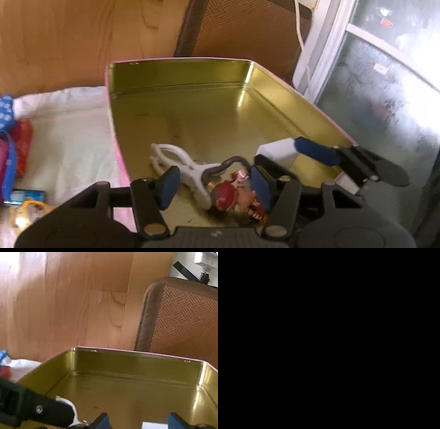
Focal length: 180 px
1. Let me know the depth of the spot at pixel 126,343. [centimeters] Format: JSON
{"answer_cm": 42.8}
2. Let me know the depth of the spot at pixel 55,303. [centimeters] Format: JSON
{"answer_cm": 44.2}
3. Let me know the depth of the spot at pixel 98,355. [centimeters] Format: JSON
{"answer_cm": 38.4}
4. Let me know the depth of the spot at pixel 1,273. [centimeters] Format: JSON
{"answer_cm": 46.5}
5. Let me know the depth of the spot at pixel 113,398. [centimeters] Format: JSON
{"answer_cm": 30.7}
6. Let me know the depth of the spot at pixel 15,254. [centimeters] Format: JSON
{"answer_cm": 44.3}
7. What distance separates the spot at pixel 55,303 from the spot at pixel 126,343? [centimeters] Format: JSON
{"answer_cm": 21.0}
